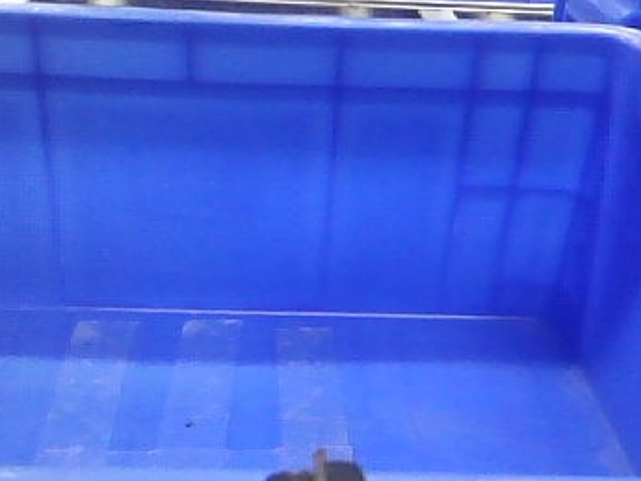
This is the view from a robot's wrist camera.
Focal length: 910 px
please estimate depth for the spot at pixel (x=357, y=320)
a) 494 millimeters
b) 1044 millimeters
-> a) 494 millimeters
what is distance of the spot at pixel (x=430, y=212) to the camera
a) 755 millimeters
b) 472 millimeters
-> b) 472 millimeters
Depth to the spot at pixel (x=413, y=164), please.
a) 202 millimeters
b) 459 millimeters
c) 305 millimeters
d) 690 millimeters
-> b) 459 millimeters
What depth would a depth sensor at the camera report for the spot at pixel (x=160, y=348)?
a) 462 millimeters
b) 303 millimeters
c) 703 millimeters
d) 199 millimeters
-> a) 462 millimeters
Give me the range from the camera to the spot at pixel (x=578, y=409).
a) 955 millimeters
b) 437 millimeters
-> b) 437 millimeters
